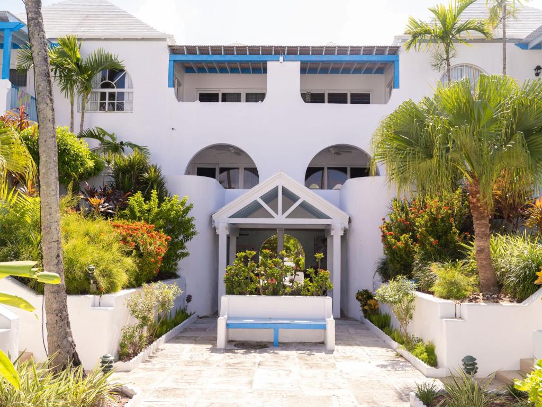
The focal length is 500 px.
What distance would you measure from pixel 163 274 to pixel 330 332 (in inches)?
198

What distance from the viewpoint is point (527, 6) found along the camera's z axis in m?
18.9

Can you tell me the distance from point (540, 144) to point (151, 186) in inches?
365

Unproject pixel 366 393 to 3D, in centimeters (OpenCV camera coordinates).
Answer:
(122, 244, 648)

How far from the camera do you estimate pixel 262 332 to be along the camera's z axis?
1006 cm

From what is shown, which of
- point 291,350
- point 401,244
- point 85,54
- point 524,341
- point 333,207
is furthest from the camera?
point 85,54

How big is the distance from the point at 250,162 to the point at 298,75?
4.05 metres

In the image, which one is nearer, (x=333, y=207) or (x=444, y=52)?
(x=333, y=207)

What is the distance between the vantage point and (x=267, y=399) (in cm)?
618

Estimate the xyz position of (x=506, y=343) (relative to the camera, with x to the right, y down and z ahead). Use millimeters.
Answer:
(3553, 2101, 7605)

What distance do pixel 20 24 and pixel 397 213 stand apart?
12.5m

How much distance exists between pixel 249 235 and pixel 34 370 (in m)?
17.4

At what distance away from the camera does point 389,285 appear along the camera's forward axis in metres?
9.19

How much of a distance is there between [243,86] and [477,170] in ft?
42.2

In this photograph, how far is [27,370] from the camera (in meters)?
5.11

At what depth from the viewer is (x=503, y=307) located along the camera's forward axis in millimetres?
7605

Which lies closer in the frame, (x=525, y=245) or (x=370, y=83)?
(x=525, y=245)

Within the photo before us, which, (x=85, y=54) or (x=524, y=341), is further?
(x=85, y=54)

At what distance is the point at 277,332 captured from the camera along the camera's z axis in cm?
942

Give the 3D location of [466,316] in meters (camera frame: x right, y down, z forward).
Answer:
(2.95, 1.71, 7.64)

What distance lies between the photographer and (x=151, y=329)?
906 centimetres

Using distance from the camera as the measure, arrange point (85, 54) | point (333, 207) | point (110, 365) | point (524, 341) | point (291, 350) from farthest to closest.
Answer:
point (85, 54) → point (333, 207) → point (291, 350) → point (524, 341) → point (110, 365)

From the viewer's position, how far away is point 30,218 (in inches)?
348
